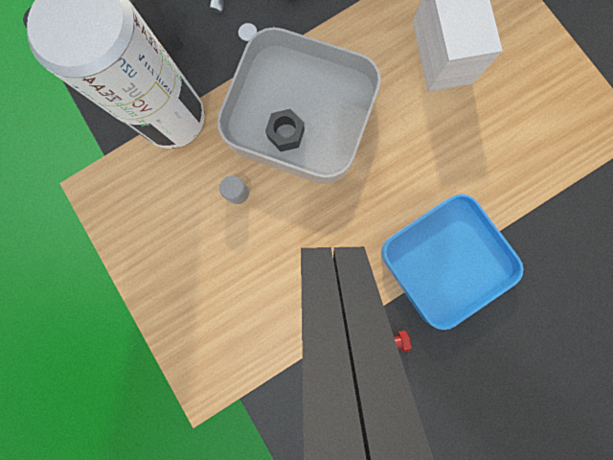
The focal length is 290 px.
How far off is the can at [117, 66] from whoever took this picture (inches)?
Maybe 6.9 inches.
what is distance of the tray at [451, 262] to the camera
Use inches.
10.6 inches.
Tell me how far into the scene the nut at [282, 121] sits, measured from the camera. Use inches.
Somewhere near 10.9 inches.
Could you estimate how far the block at [455, 41] is from the camera (inches)?
Its depth is about 9.6 inches.
How far back from the lens is the cylinder at [234, 190] (inches)?
I'd estimate 10.3 inches.
Is the gap between the camera and point [212, 70] smaller than 20 inches? (yes/no)
yes
Find the real distance, not the image one, between the coin at [247, 32] and the can at [117, 66]. Use inches.
I get 6.7 inches.
